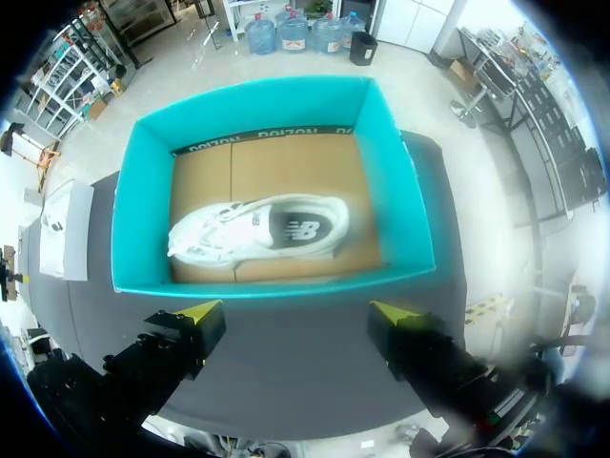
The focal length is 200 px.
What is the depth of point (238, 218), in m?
0.245
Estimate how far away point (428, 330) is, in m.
0.061
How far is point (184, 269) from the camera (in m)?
0.327
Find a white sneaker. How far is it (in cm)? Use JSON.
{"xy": [219, 236], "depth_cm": 25.0}
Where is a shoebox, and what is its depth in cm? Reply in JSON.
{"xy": [320, 135], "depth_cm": 36.6}
